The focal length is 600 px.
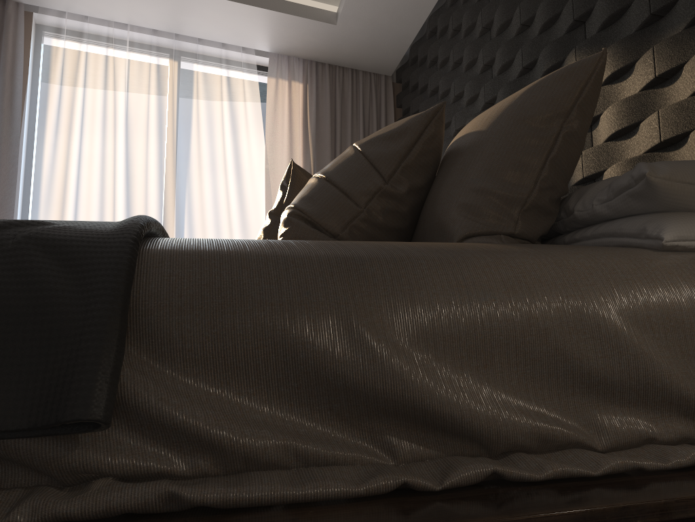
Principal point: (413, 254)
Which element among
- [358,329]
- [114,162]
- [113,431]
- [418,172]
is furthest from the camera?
[114,162]

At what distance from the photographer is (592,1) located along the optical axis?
2.12 meters

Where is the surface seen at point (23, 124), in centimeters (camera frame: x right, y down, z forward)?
(-232, -78, 355)

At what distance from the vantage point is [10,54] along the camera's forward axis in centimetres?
354

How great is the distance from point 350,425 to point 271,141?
12.2 feet

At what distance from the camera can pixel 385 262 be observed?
0.83 m

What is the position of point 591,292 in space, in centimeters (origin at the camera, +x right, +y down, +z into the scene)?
(26, 6, 88)

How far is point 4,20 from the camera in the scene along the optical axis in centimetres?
359

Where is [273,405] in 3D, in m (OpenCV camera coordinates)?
(-0.17, 0.18, 0.73)

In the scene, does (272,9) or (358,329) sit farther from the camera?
(272,9)

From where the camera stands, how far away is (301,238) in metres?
1.43

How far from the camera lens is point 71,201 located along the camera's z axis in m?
3.66

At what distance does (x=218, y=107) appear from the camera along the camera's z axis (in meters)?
4.07

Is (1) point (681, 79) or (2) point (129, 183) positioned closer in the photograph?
(1) point (681, 79)

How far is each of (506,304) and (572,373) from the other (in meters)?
0.13

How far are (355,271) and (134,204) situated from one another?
338 centimetres

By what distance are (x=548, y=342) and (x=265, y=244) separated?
1.38 feet

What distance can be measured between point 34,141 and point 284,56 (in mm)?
1719

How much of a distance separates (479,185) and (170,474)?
89 centimetres

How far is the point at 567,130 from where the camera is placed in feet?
4.48

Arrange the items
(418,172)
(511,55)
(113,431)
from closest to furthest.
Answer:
(113,431) → (418,172) → (511,55)

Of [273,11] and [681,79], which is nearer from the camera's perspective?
[681,79]

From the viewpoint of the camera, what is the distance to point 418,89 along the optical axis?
13.6 ft
